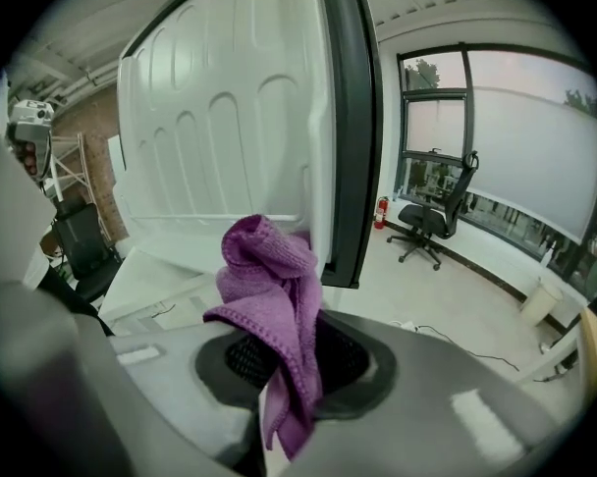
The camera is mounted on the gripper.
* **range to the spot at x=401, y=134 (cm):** 146.3
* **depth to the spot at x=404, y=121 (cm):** 130.0
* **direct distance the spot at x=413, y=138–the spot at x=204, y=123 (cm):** 240.1
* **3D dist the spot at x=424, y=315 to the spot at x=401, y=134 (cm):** 210.8
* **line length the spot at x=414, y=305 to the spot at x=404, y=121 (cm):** 209.5
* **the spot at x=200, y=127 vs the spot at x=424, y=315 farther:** spot at x=424, y=315
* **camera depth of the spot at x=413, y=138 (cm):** 142.6
